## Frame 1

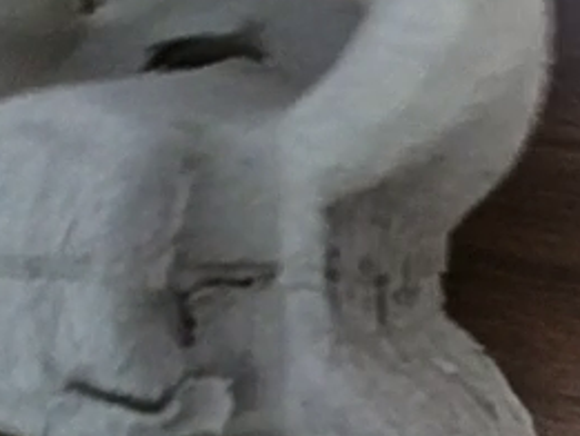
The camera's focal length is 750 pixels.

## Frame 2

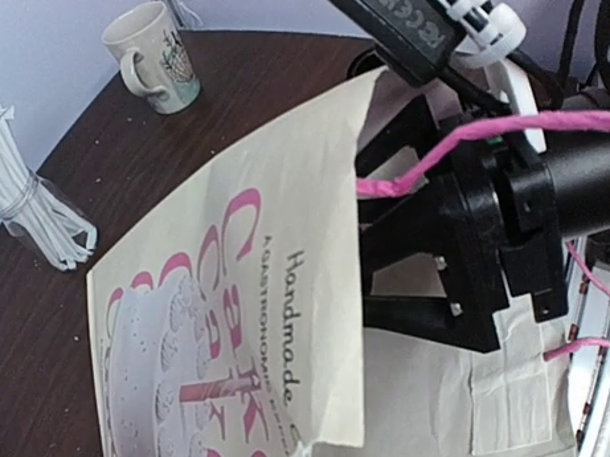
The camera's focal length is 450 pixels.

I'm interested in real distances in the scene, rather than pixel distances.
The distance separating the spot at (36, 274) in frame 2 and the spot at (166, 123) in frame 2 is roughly 26 cm.
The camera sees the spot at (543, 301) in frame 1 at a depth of 16 cm.
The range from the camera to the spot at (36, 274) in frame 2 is 50 cm.
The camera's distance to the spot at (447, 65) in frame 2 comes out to 14 cm.
